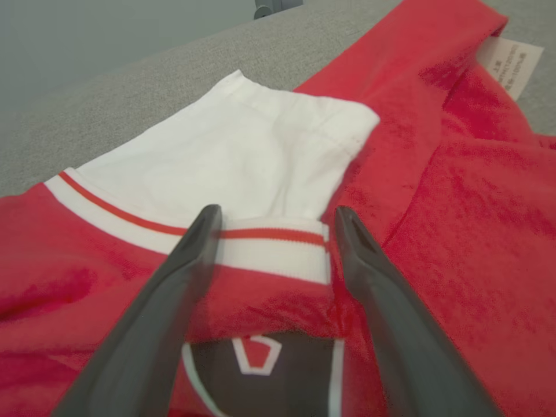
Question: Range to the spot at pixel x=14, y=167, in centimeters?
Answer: Approximately 19.3 cm

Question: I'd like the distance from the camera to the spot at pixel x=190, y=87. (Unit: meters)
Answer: Approximately 0.207 m

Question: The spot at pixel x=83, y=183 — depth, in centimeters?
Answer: Approximately 14.0 cm

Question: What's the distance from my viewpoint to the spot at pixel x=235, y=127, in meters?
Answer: Approximately 0.145 m

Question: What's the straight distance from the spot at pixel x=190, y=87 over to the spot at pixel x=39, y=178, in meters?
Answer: Approximately 0.122 m

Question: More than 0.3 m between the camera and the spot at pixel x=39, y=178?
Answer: No

